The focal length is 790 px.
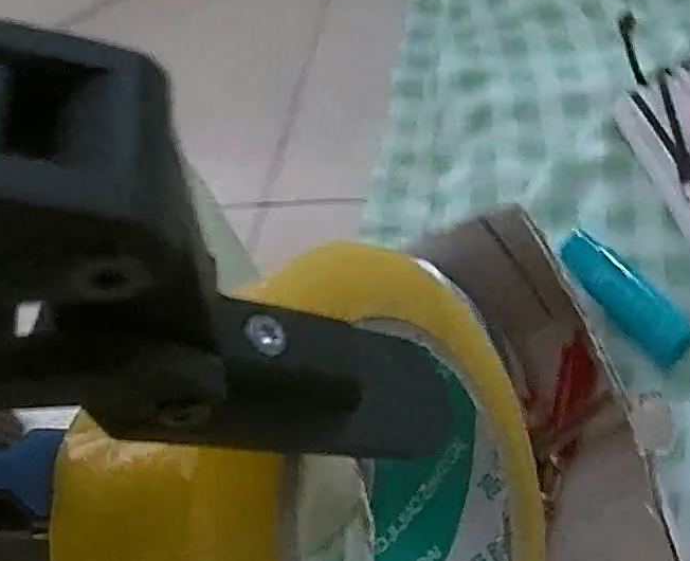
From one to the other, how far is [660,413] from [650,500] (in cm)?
3.9

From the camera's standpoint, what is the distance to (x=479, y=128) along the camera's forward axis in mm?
403

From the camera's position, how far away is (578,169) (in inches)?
14.12

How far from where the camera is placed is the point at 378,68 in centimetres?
47.1

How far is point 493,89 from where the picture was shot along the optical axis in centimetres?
40.4

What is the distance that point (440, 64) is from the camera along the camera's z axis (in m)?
0.430

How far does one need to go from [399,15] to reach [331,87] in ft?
0.235

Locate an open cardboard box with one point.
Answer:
(601,556)

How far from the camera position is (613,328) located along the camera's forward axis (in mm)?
328

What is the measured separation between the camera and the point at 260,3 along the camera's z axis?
0.565 m

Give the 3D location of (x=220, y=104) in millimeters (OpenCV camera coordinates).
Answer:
(-95, -146, 562)

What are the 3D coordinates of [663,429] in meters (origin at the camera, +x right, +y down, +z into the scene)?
(0.146, 0.058, 0.296)

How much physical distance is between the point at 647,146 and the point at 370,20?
0.756 ft

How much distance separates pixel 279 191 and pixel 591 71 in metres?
0.228

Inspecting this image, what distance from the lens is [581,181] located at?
0.356 m

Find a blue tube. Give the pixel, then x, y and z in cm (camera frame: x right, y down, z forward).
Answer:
(623,294), at (12.9, 0.1, 31.4)
